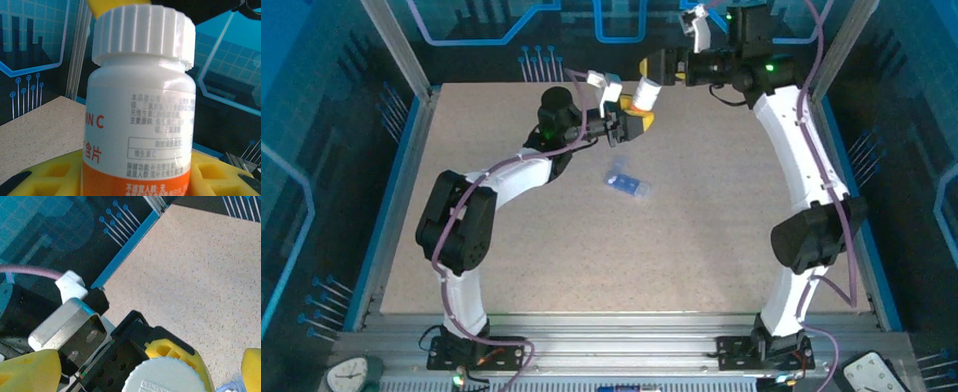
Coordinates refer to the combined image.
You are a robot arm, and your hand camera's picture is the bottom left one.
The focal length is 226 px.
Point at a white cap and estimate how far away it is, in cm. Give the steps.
Pixel: (163, 386)
Endpoints: (124, 384), (203, 384)
Size in the image = 203 - 124 = 79 px
Actual size ≈ 3.8 cm
Depth = focal length * actual size / size in the image = 226 * 3.8 / 79 = 10.9 cm
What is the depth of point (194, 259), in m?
0.613
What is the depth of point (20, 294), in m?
0.211
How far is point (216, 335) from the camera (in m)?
0.468
